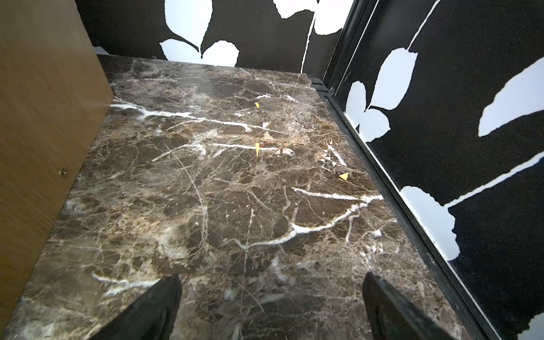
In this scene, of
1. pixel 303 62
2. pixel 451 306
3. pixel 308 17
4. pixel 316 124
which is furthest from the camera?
pixel 303 62

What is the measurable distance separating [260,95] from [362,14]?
245 millimetres

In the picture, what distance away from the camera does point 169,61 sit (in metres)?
0.35

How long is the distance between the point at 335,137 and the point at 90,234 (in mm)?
296

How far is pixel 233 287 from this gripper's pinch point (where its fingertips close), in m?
0.07

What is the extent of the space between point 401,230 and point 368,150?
0.18 m

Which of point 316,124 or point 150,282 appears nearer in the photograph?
point 150,282

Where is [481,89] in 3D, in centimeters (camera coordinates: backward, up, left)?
(-20.8, 8.5, -23.3)

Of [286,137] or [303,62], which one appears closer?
[286,137]

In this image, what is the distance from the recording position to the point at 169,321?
0.09 meters

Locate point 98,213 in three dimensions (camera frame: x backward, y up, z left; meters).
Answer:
(-0.165, -0.033, 0.148)

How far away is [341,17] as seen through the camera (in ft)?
1.22

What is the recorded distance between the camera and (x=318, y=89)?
1.404ft

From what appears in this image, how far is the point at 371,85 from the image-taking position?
0.35 meters

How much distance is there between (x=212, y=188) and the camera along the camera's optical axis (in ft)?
0.65

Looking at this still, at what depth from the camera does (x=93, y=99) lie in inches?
8.31

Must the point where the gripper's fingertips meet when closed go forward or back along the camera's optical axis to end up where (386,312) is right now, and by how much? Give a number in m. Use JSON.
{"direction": "back", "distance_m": 0.019}

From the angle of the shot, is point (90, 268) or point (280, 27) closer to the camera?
point (90, 268)

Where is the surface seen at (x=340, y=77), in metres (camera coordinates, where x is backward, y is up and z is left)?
(-0.424, 0.197, -0.159)

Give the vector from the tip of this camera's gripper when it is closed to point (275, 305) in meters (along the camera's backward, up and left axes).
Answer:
(-0.049, -0.043, -0.004)

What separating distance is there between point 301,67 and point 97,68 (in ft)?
1.16

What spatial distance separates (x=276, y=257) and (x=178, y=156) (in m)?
0.15

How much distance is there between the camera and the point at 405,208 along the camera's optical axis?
26.0cm

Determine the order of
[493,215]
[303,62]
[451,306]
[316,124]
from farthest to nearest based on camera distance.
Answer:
[303,62]
[316,124]
[493,215]
[451,306]

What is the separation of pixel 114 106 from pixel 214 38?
0.685ft

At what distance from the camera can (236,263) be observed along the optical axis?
0.520 ft

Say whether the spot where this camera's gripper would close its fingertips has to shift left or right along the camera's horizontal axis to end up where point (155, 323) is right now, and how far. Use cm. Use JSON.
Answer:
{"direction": "left", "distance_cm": 4.7}
